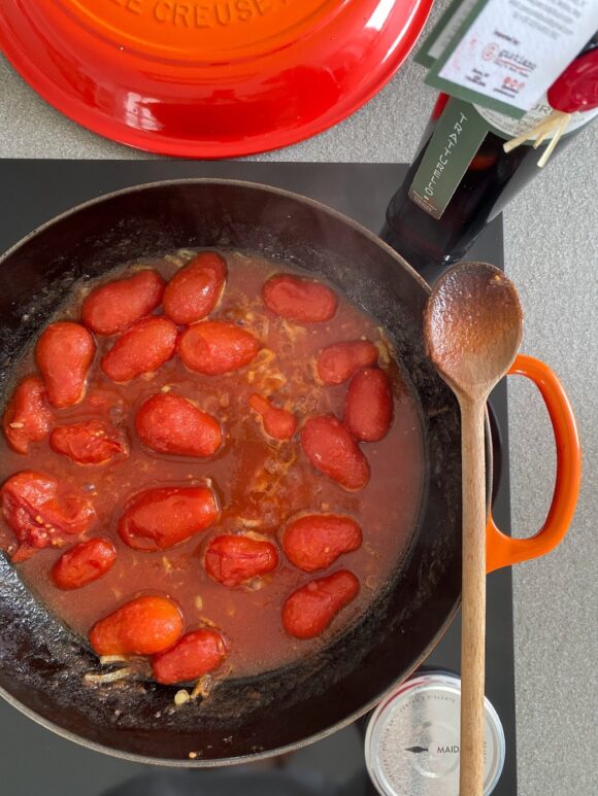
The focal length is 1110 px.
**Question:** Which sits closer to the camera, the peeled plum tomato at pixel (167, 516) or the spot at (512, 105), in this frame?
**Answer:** The spot at (512, 105).

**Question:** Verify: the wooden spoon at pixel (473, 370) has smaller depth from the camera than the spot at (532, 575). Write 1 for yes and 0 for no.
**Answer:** 1

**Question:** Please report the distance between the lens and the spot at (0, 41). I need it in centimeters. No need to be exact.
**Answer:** 63 centimeters.

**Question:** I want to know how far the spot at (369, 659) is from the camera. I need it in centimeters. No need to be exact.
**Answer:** 64 centimeters.

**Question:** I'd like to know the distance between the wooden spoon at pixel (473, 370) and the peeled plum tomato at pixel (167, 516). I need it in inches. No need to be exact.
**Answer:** 7 inches.

